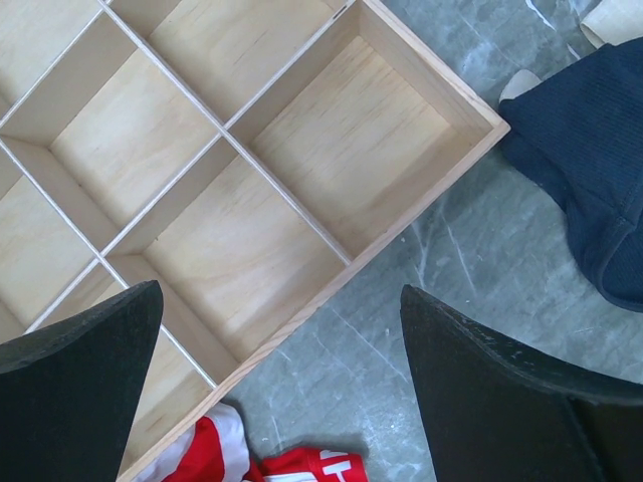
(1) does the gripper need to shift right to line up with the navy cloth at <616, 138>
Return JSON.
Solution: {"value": true}
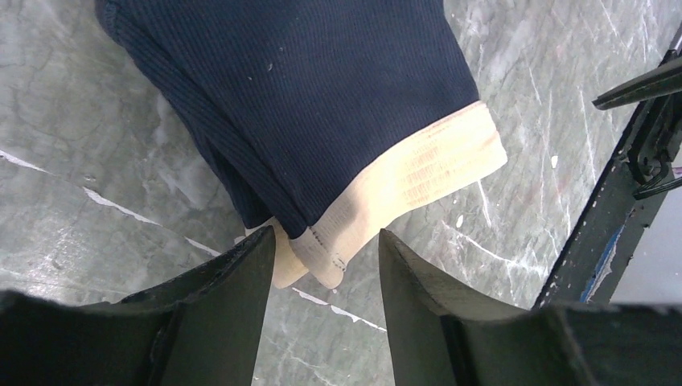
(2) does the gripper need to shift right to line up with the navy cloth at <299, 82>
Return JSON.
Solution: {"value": false}
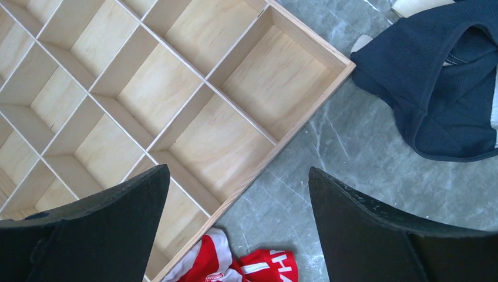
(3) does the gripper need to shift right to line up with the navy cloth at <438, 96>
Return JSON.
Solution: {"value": true}
